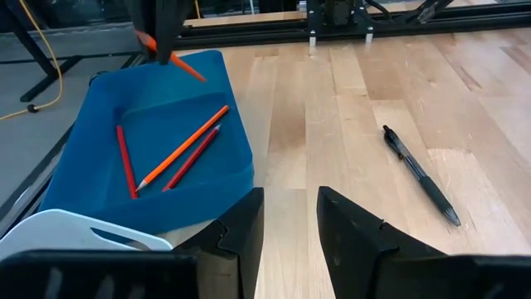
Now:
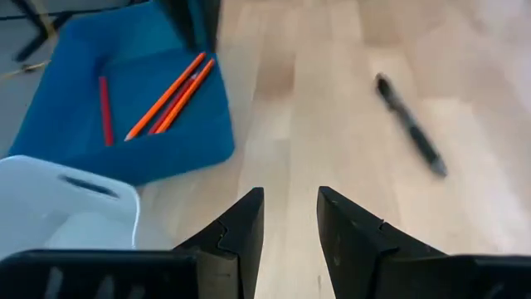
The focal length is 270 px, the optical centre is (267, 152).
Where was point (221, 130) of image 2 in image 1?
[244, 182]
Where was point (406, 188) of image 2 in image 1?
[423, 238]
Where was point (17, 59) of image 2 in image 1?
[25, 100]
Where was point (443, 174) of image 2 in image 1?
[456, 224]
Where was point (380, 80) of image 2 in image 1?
[387, 130]
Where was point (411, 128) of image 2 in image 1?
[421, 178]
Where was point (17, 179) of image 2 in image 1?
[46, 233]
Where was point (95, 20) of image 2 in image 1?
[119, 74]
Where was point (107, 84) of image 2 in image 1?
[125, 132]
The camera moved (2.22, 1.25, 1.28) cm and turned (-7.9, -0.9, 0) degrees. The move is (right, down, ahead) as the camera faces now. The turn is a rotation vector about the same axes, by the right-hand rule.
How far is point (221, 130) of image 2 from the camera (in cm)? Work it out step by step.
Match in image 1: (244, 182)
Lens distortion: small
Corrected for the turn = (244, 182) rotated by (7.9, 0.9, 0) degrees = (248, 145)
Shift in x = 248 - 221 = 27 px
Pixels from centre = 248 - 267 = -19 px
Depth = (focal length * move right - pixels from centre * move ahead) / shift = (270 * 2.22 - (-19) * 1.28) / 27 = (599.4 - (-24.32)) / 27 = 623.72 / 27 = 23.1 cm
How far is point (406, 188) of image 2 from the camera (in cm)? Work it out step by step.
Match in image 1: (423, 238)
Lens distortion: small
Corrected for the turn = (423, 238) rotated by (7.9, 0.9, 0) degrees = (423, 199)
Shift in x = 423 - 406 = 17 px
Pixels from centre = 423 - 267 = 156 px
Depth = (focal length * move right - pixels from centre * move ahead) / shift = (270 * 2.22 - 156 * 1.28) / 17 = (599.4 - 199.68) / 17 = 399.72 / 17 = 23.5 cm
